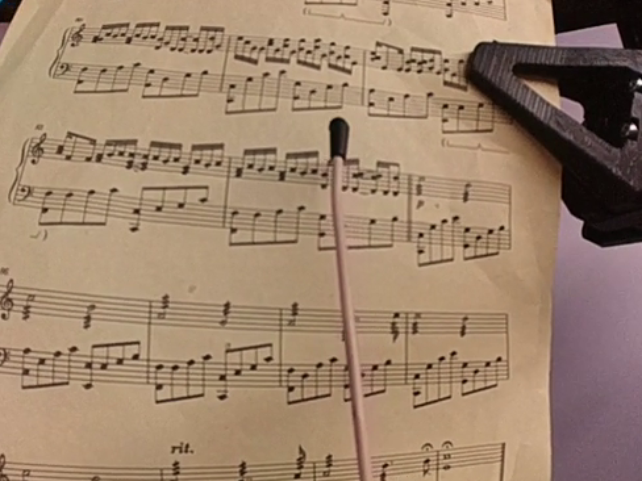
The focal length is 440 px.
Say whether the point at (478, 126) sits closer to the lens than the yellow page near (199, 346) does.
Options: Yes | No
No
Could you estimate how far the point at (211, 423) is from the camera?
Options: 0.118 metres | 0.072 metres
0.118 metres
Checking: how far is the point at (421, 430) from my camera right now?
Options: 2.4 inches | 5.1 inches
5.1 inches
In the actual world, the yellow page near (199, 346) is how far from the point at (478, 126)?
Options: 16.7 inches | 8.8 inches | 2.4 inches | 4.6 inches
4.6 inches
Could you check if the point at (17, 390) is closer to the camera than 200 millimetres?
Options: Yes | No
Yes
